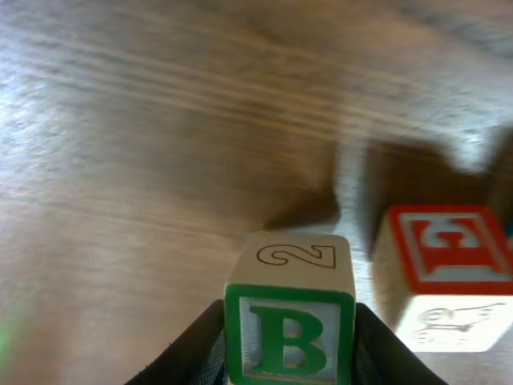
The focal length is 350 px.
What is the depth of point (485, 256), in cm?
8.6
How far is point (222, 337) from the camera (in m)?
0.084
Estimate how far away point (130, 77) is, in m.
0.077
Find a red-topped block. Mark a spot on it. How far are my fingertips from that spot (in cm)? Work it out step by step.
Where the fingertips would meet: at (286, 318), depth ≈ 9.5 cm
Red-topped block: at (451, 281), depth ≈ 8.1 cm
Ahead = object depth − fingertip depth = 8.1 − 9.5 = -1.4 cm
Right of the fingertips ≈ 3.9 cm
Down from the fingertips ≈ -1.4 cm
Total distance = √(ahead² + right² + down²) = √((-1.4)² + 3.9² + (-1.4)²) = 4.4 cm
